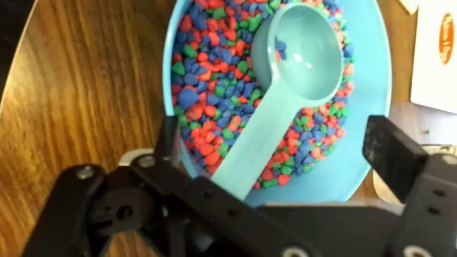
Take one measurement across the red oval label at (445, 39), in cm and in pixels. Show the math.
Physical size ≈ 5.3 cm
Edges: (444, 64), (448, 13)
Size in pixels = √((448 - 444)² + (64 - 13)²) = 51 px
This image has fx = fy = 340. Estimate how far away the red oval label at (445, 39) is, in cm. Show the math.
Distance from the camera = focal length × physical size / size in pixels = 340 × 5.3 / 51 = 35.3 cm
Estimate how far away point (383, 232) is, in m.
0.085
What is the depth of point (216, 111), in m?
0.218
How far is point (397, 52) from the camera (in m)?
0.364
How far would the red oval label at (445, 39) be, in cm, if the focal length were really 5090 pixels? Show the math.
Distance from the camera = focal length × physical size / size in pixels = 5090 × 5.3 / 51 = 529.0 cm
